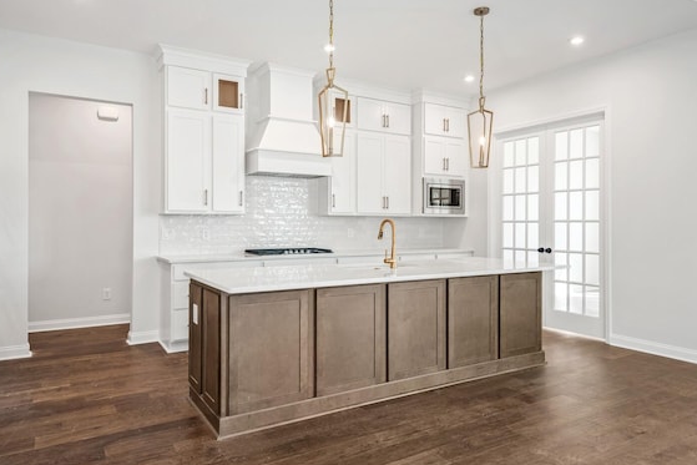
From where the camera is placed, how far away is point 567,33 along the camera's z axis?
4245 mm

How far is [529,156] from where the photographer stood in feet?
18.5

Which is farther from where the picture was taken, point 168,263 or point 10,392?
point 168,263

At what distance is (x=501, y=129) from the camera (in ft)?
19.4

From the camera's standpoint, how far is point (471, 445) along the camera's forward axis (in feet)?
8.63

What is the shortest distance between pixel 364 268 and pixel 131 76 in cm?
305

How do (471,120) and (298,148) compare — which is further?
(471,120)

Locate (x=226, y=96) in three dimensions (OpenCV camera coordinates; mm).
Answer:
(-1234, -1374, 4931)

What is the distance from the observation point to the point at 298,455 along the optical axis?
2.51m

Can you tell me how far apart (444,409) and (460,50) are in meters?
3.32

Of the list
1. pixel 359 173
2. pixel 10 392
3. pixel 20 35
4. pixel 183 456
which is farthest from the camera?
pixel 359 173

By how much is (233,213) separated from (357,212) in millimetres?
1508

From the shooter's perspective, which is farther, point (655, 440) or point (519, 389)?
point (519, 389)

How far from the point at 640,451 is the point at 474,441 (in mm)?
837

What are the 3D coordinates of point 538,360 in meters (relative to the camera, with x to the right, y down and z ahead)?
(1.56, 1.06, 4.07)

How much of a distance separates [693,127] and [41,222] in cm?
650

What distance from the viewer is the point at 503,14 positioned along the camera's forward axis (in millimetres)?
3887

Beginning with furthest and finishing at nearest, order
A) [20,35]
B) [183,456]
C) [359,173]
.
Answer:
[359,173] → [20,35] → [183,456]

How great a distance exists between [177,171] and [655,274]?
178 inches

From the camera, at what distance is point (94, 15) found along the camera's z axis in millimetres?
3945

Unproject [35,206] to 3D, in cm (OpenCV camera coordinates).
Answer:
(-344, -29, 539)

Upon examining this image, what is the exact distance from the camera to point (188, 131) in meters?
4.74

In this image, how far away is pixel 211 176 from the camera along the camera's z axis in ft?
16.0
